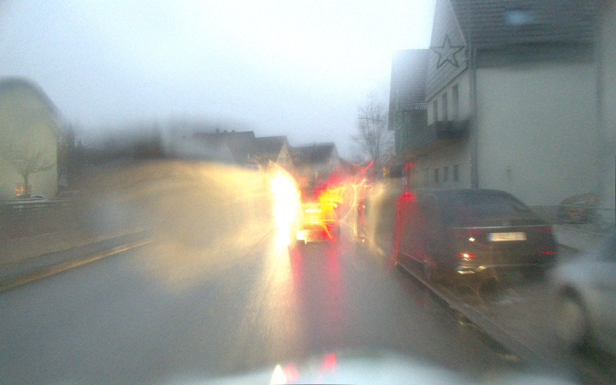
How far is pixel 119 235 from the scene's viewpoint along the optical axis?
47.4ft

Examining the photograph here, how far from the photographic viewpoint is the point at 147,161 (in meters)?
47.3

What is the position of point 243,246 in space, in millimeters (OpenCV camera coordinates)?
(-1889, 1463, 13947)

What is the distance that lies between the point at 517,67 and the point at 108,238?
14.8m

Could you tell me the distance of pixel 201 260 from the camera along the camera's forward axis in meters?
11.2

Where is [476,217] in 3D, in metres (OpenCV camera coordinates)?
(2.42, 0.40, 7.64)

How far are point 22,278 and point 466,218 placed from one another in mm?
6945

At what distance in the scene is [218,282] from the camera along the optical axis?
881 centimetres

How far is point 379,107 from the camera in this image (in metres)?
25.0

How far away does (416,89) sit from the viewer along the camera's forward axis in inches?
1457

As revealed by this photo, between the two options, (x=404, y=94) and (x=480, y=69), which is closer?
(x=480, y=69)

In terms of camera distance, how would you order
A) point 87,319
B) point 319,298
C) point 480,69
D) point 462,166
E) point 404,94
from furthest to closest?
1. point 404,94
2. point 462,166
3. point 480,69
4. point 319,298
5. point 87,319

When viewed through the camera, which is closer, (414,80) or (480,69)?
(480,69)

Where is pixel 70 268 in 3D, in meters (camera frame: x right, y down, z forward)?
(-4.53, 1.40, 9.65)

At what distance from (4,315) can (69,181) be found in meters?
50.3

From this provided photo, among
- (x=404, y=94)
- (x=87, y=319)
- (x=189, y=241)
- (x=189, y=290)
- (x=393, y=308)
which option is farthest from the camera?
(x=404, y=94)

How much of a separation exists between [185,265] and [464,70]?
1353 cm

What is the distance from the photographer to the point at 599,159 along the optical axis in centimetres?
1323

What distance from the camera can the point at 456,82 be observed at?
68.0 feet

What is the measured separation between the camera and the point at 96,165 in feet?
118

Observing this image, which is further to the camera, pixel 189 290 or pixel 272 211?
pixel 272 211

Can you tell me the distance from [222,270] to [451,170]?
14.2 metres

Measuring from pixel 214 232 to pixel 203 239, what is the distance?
74.0 inches
